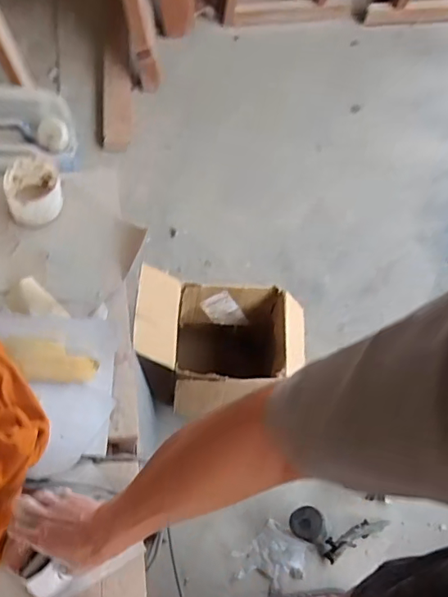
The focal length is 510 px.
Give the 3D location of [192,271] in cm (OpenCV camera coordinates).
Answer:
(-9.7, -4.9, 153.9)

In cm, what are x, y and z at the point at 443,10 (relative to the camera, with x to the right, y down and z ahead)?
(60.2, -76.6, 203.7)

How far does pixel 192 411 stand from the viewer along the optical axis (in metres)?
1.222

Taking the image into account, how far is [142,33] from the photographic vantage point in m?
1.796

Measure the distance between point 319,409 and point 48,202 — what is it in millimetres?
730

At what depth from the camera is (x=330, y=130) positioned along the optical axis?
1842 mm

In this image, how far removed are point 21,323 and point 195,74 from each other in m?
1.300

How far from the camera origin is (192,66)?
1878mm

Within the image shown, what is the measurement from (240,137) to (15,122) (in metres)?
0.772

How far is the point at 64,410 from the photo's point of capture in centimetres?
74.9

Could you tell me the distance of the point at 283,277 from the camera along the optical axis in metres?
1.555

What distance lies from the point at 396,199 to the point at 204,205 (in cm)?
54.2

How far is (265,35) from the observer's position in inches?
76.45

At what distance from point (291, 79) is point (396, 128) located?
344mm

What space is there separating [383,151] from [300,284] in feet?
1.668

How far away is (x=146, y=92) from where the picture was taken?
1802mm

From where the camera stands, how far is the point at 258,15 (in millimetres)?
1974

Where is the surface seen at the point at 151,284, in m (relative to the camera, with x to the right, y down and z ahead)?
(-0.165, -0.014, 1.174)
